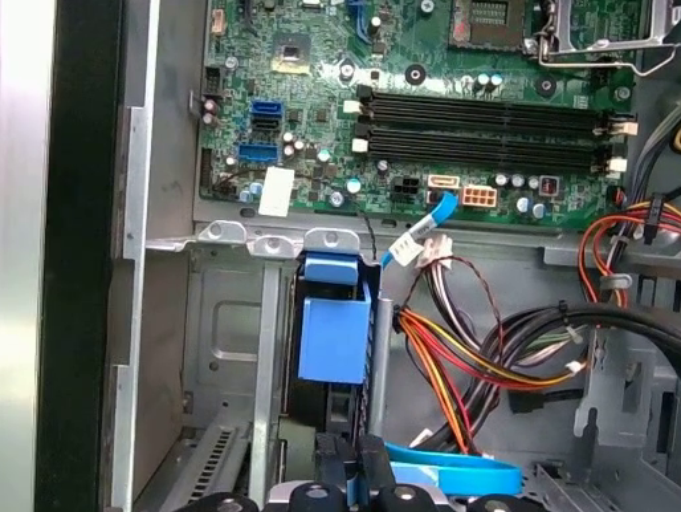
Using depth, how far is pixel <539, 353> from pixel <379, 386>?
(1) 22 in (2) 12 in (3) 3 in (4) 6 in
4
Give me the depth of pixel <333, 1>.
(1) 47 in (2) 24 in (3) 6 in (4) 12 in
4
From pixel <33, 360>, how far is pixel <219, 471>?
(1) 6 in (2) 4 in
1
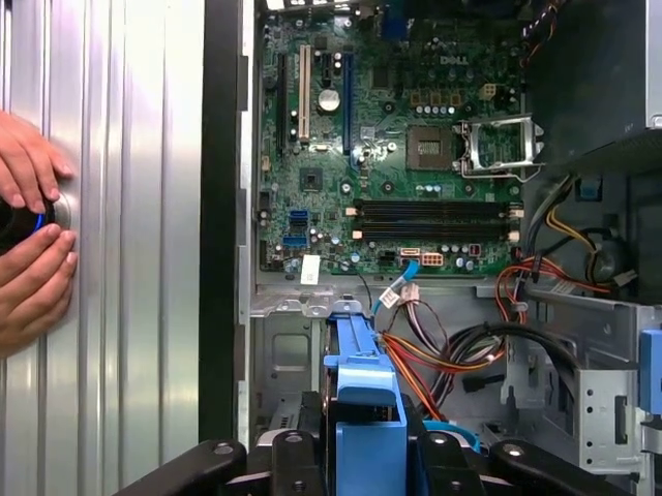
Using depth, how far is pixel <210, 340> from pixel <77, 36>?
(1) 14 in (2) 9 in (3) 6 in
1
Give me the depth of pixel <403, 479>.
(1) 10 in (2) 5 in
2
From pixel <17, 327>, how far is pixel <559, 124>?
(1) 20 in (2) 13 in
1
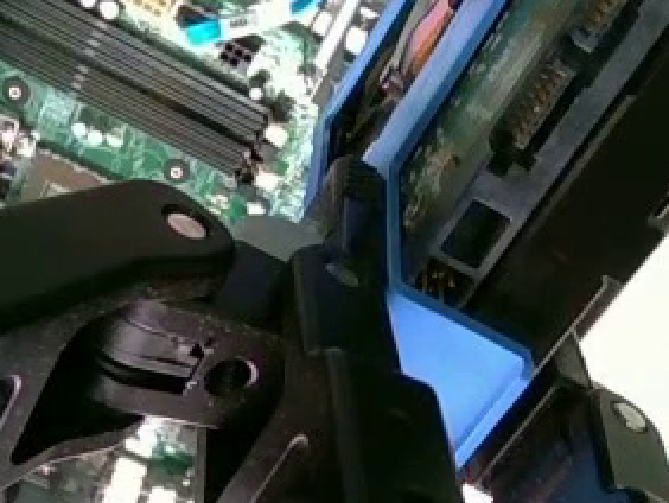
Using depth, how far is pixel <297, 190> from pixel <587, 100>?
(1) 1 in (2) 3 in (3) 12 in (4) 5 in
3
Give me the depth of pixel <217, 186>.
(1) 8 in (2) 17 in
2
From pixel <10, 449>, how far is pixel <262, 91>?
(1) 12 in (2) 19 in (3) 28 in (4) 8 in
1
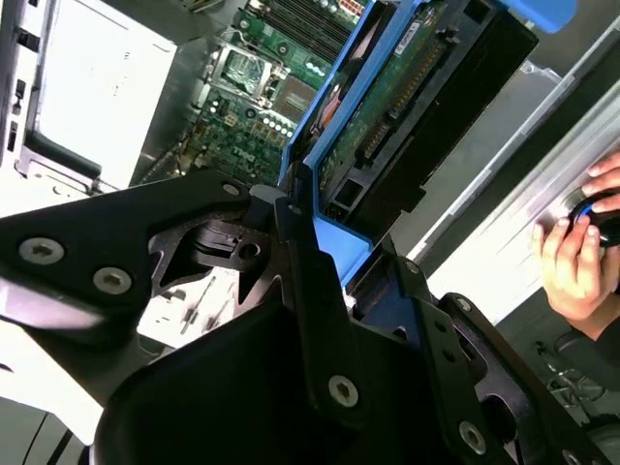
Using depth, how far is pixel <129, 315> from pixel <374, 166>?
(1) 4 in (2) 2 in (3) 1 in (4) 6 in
1
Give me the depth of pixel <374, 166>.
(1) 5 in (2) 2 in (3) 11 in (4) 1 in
1
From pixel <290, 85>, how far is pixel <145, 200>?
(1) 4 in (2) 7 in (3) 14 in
3
